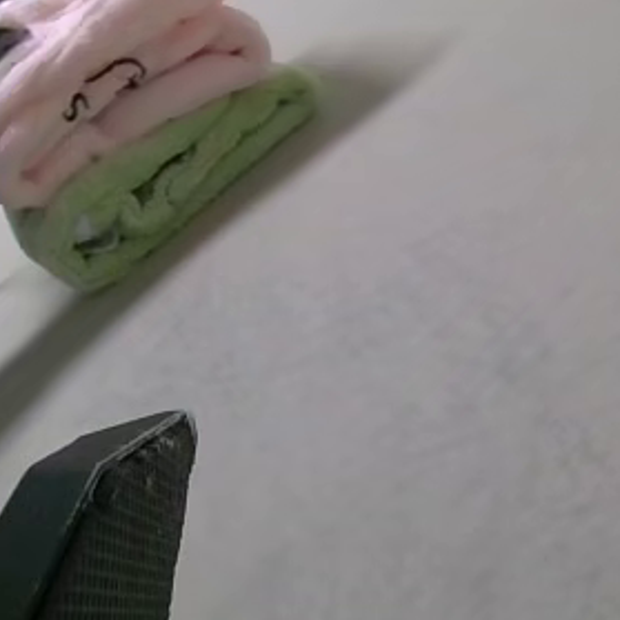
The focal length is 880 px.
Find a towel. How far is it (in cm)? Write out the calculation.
Position in the image: (132, 198)
Endpoints: (35, 260), (315, 109)
Size in pixels = sqrt((315 - 35)^2 + (260 - 109)^2) = 318 px
True size ≈ 16.2 cm
Depth = focal length * true size / size in pixels = 880 * 16.2 / 318 = 44.8 cm
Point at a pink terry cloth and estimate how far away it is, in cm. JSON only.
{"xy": [123, 54], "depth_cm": 39.6}
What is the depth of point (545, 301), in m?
0.262
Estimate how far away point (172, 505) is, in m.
0.095
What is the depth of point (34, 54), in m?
0.392
